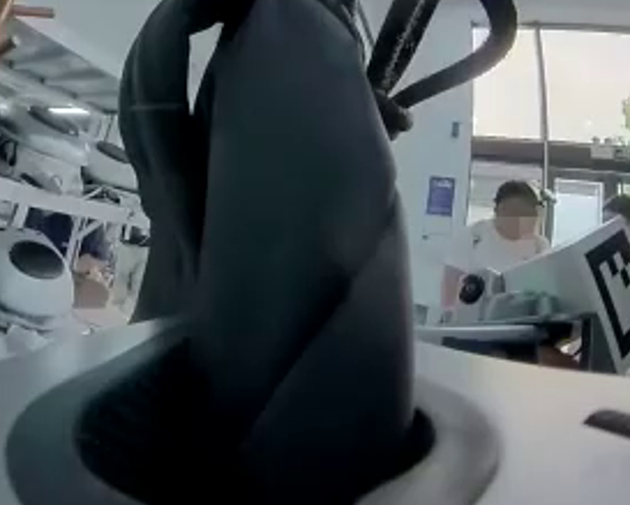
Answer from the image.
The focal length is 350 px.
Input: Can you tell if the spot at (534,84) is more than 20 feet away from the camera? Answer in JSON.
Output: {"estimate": false}
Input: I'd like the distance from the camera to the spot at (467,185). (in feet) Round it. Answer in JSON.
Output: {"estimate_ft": 14}
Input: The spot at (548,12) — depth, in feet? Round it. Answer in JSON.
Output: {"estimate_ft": 13}
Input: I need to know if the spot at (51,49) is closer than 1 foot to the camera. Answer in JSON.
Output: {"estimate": false}
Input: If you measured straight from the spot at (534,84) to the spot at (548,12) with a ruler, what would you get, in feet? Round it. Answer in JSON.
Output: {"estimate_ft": 4}
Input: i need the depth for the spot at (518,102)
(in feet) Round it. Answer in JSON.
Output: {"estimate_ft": 14}
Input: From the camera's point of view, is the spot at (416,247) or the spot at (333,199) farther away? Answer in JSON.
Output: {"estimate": "spot at (416,247)"}
